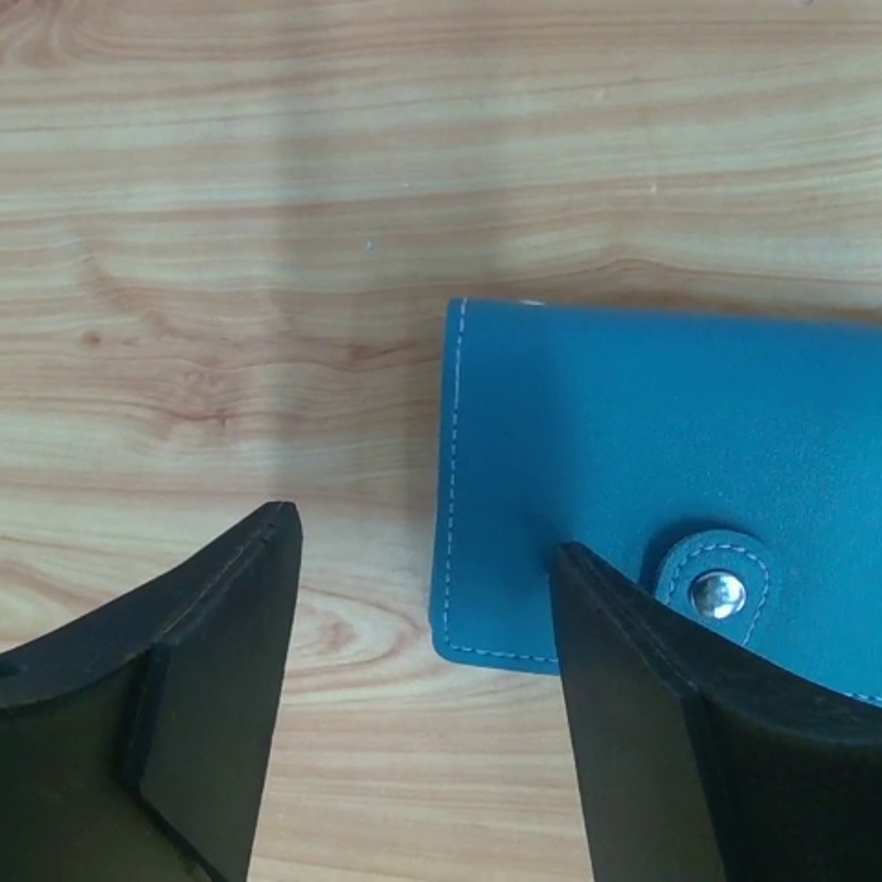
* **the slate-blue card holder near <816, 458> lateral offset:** 6.8 centimetres to the right.
